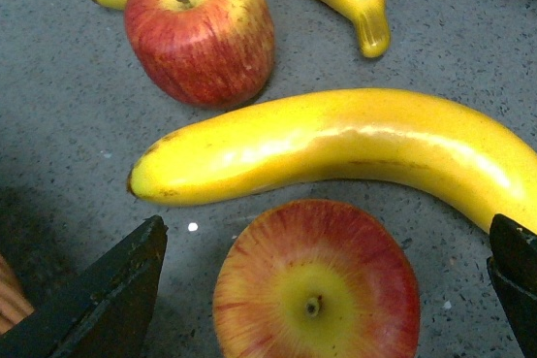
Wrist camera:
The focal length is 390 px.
> Moving the apple basket at pixel (x=2, y=305) which way, right or left, would make it less off-centre in the picture?
right
> When the apple basket at pixel (x=2, y=305) is dragged toward the photo's centre, which side of it leads, right or left?
right
> The banana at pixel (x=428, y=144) sits toward which compass direction, east or west, if this photo was taken with the camera level and looking north?
east
> Suppose the arm on whichever side of the frame is closer handles the banana. Is that the right-side arm?
yes
